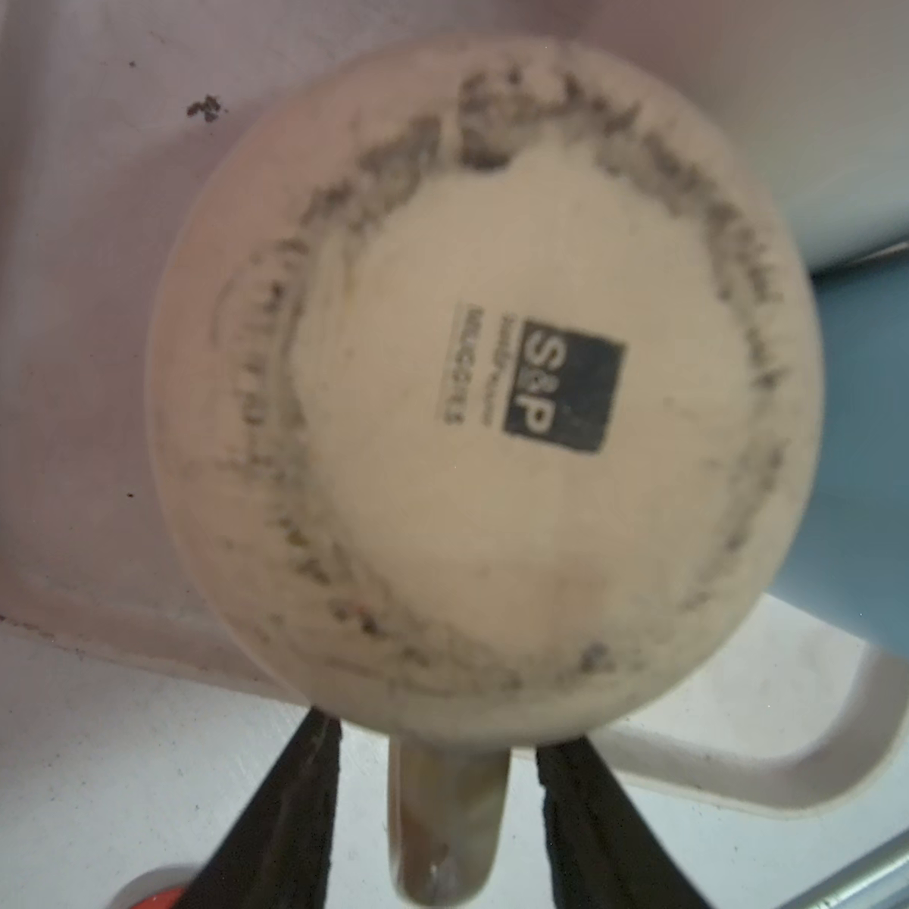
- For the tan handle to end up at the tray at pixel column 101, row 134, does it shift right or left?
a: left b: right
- a
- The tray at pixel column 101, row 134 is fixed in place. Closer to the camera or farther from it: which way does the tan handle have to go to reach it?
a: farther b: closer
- a
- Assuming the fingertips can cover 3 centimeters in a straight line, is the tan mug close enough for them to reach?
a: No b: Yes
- a
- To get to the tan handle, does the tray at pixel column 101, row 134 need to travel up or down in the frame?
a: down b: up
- a
